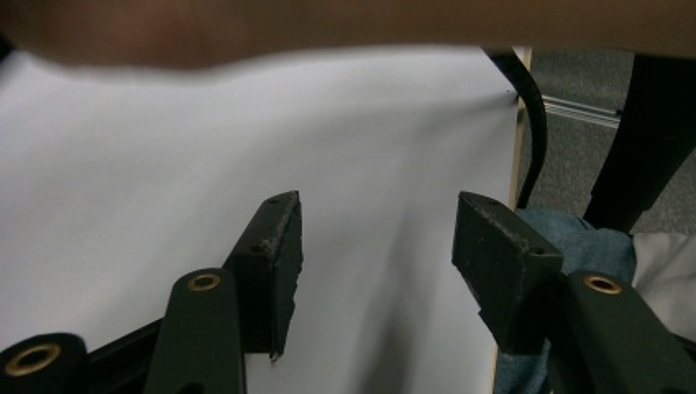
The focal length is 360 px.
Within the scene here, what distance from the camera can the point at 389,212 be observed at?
16.1cm

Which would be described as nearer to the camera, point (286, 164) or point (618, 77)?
point (286, 164)

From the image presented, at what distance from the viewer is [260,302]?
0.07 meters

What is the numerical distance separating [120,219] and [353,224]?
0.344ft

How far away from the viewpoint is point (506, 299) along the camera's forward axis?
76mm

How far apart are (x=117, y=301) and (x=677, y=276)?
12.41 inches

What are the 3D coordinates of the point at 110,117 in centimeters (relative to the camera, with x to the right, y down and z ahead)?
(-13.5, -4.5, 20.2)

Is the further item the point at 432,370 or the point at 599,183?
the point at 599,183

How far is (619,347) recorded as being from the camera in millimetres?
52

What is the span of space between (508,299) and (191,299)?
6.3 cm

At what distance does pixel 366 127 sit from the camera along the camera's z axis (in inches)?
7.75

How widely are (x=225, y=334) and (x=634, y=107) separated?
0.39 m

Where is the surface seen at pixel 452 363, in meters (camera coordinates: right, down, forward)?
(0.036, 0.057, 0.121)

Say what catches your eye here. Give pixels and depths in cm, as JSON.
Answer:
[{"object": "counter", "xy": [164, 181], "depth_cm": 17.2}]

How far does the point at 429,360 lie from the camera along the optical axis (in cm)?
12.2

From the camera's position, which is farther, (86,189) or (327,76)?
(327,76)

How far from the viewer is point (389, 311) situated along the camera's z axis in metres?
0.13

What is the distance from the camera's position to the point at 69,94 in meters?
0.22
